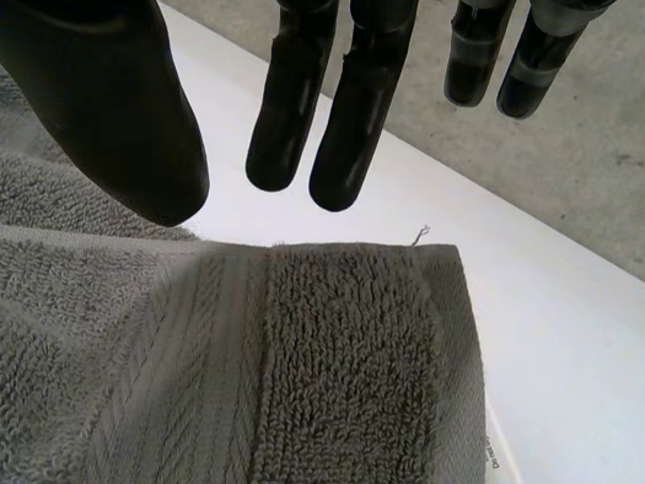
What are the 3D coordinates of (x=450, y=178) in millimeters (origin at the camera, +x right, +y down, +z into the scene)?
(159, -79, 607)

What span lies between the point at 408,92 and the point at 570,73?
188mm

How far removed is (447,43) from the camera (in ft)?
1.958

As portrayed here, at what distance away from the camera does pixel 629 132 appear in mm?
534

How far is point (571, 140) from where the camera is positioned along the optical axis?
562mm

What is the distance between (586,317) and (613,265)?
167mm

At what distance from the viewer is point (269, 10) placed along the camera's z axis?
69.5 centimetres

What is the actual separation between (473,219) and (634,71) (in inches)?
8.98

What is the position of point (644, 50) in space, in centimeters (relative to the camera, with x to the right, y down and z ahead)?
(33.5, -19.9, 50.8)

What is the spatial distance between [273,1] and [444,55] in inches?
10.26

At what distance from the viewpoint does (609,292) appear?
0.508m

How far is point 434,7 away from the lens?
592mm

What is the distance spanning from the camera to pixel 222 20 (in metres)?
0.734

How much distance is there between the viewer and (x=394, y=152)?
1.998ft

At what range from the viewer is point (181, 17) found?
0.740m

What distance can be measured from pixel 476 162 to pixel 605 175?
0.145 metres

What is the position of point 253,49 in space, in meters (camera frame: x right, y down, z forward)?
(-0.103, -0.286, 0.722)

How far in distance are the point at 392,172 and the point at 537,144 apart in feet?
0.601
